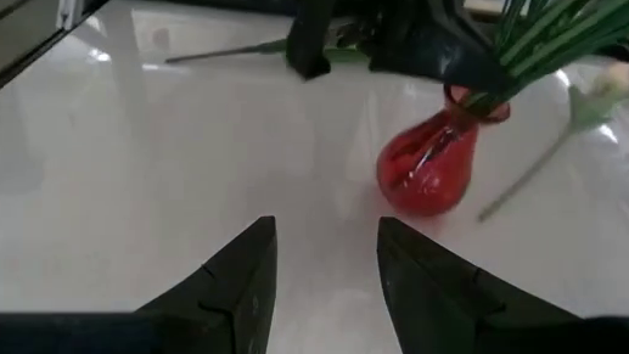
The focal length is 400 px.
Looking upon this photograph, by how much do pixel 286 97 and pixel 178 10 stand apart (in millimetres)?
250

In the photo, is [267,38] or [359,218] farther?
[267,38]

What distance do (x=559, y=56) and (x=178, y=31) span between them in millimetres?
431

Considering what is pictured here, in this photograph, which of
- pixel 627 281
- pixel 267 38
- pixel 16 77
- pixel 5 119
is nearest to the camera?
pixel 627 281

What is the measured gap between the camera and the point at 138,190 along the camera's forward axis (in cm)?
29.9

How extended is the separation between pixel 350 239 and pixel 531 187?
0.579 ft

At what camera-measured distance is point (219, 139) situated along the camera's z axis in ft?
1.16

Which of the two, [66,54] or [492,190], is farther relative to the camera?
[66,54]

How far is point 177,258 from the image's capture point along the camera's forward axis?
26.2 centimetres

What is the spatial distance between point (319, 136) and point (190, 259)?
16.7 cm

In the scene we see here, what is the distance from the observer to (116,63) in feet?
1.39

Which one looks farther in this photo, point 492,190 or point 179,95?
point 179,95

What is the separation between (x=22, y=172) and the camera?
29.9 cm

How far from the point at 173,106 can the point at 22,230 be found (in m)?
0.17

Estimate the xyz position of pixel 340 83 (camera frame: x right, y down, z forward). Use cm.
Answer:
(2.8, -10.5, 44.0)

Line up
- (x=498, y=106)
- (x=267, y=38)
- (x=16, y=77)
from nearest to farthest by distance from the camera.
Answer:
(x=498, y=106) → (x=16, y=77) → (x=267, y=38)

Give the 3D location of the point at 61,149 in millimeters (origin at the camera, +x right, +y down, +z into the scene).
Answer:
(-216, -24, 322)

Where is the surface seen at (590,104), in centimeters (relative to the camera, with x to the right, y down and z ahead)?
(30.5, -8.1, 44.9)

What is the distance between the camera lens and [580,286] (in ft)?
0.93

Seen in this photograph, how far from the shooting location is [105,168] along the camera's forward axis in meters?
0.31

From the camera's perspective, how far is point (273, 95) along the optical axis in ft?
1.34

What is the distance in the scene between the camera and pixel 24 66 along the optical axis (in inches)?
15.92

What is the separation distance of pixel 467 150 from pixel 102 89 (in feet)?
1.14
